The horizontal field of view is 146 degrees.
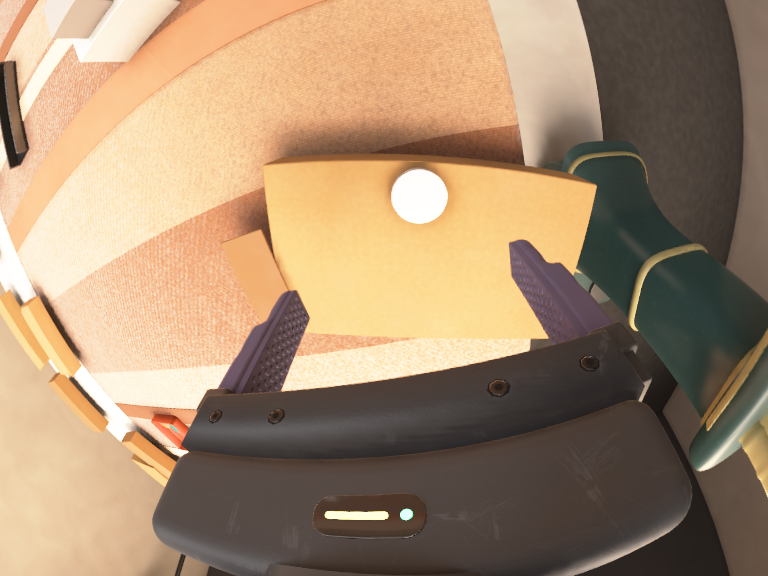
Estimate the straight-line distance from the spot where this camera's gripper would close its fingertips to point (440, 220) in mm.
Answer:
117

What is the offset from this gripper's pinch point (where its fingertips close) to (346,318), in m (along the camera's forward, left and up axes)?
(0.155, 0.048, -0.034)

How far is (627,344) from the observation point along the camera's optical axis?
0.063 m

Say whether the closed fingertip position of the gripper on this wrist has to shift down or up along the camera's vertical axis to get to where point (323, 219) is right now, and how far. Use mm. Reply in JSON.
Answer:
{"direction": "up", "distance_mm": 56}

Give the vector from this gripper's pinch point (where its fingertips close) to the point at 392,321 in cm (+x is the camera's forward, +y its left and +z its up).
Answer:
(15.4, 0.1, -3.7)

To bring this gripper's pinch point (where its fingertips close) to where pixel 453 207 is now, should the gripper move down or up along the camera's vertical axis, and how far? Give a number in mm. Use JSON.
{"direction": "up", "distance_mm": 64}

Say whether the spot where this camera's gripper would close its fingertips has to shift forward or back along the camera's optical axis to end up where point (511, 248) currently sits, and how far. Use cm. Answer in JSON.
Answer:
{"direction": "back", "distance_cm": 1.8}

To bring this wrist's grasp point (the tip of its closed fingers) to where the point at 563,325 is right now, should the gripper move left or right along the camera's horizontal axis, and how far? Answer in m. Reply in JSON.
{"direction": "right", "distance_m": 0.048}

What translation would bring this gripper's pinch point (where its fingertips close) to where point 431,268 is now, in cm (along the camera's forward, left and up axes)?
(12.0, -3.4, 1.5)

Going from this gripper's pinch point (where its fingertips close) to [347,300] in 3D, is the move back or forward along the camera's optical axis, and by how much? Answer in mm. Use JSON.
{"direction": "forward", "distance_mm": 143}

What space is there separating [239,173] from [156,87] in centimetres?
15.9

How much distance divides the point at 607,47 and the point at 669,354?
1.104 meters

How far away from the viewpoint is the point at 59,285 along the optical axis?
1.253 feet

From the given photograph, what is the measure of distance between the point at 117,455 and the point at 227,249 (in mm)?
2445

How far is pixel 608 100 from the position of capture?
2.531 ft

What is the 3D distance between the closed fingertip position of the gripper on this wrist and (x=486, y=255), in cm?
14.1

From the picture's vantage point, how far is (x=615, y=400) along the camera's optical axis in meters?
0.043

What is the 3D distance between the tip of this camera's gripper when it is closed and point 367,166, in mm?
122

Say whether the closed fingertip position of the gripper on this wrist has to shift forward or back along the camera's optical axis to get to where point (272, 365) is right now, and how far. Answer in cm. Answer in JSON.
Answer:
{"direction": "back", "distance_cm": 3.5}

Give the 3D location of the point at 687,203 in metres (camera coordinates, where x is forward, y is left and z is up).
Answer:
(0.916, -1.510, 0.420)
